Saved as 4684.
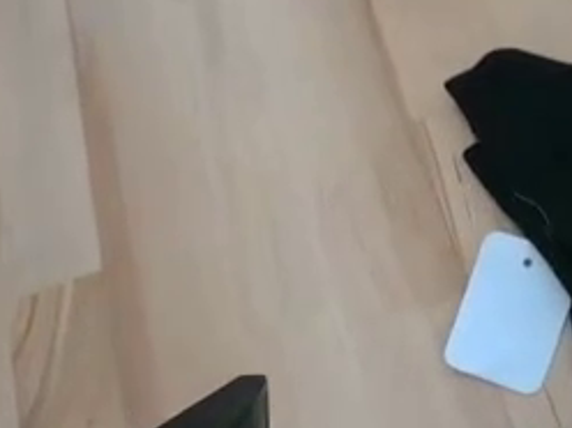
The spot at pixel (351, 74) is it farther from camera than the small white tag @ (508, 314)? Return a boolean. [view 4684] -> True
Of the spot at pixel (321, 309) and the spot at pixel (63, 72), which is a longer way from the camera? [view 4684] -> spot at pixel (63, 72)
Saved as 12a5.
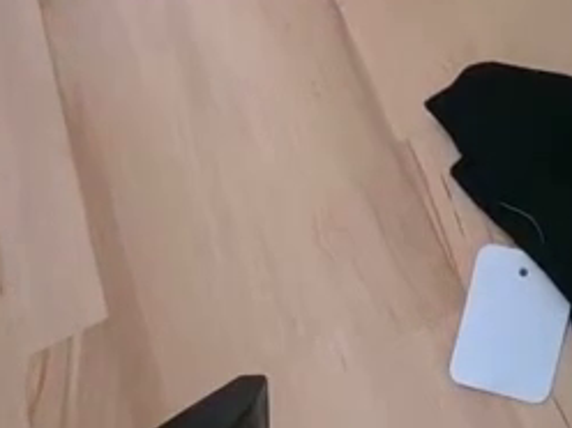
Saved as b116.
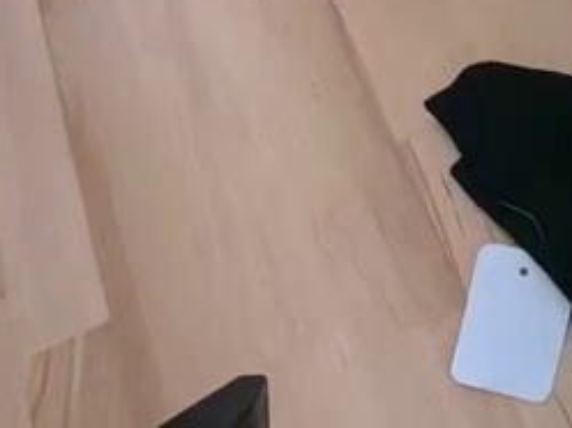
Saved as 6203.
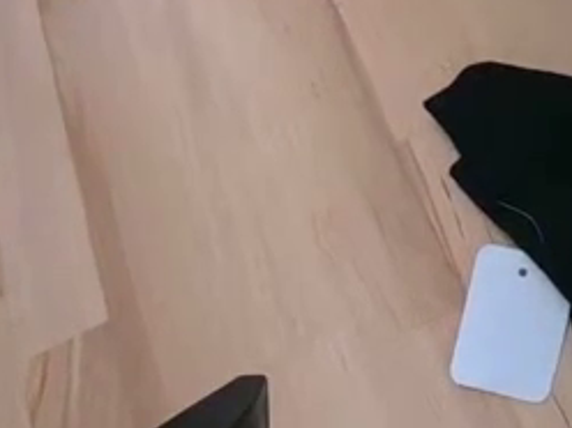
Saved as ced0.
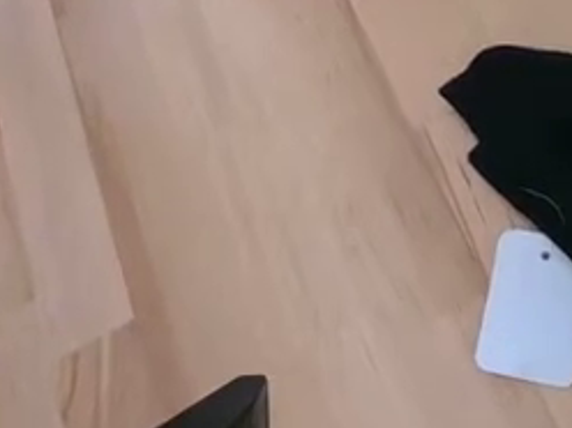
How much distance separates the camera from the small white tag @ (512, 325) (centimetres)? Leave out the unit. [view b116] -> 25.3
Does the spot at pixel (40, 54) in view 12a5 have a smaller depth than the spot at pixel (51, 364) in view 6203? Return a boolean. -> False
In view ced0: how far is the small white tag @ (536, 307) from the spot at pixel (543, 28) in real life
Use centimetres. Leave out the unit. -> 11.1
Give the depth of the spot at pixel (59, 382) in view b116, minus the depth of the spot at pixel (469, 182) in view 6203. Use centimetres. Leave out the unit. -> 4.6
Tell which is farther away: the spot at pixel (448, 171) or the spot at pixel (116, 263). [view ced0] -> spot at pixel (116, 263)
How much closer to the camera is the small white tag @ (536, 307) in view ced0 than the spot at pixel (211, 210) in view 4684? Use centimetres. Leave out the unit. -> 6.3
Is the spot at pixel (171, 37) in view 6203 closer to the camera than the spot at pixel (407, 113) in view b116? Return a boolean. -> False
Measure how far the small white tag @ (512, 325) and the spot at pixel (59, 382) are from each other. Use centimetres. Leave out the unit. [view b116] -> 19.1
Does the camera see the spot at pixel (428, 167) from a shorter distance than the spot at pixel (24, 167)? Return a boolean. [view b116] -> True
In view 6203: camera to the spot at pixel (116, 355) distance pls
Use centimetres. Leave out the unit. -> 31.8
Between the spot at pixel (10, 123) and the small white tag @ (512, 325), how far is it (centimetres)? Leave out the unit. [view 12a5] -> 26.6
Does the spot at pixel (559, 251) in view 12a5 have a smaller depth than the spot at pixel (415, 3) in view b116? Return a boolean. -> True
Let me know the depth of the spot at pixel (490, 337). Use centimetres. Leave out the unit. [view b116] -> 25.5
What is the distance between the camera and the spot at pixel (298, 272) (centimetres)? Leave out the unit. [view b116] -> 29.7
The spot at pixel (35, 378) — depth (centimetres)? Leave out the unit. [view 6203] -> 33.0
